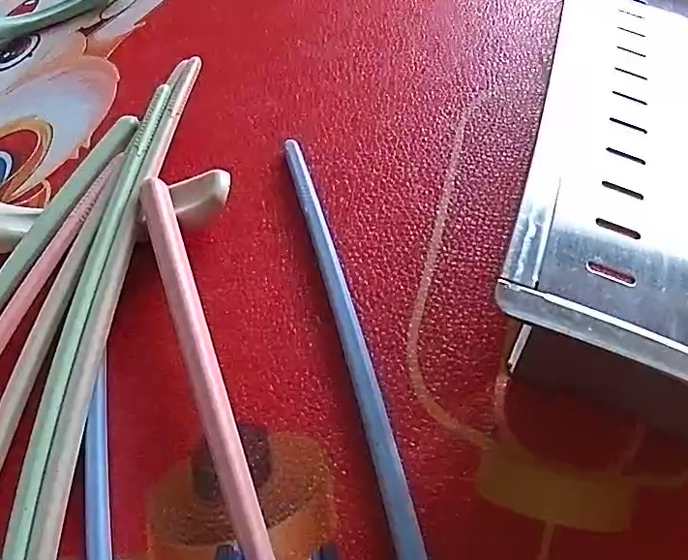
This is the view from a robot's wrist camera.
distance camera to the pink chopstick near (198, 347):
14cm
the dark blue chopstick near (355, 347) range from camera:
14cm
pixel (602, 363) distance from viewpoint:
12cm
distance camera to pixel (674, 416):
12cm
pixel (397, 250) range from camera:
17cm
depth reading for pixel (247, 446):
14cm
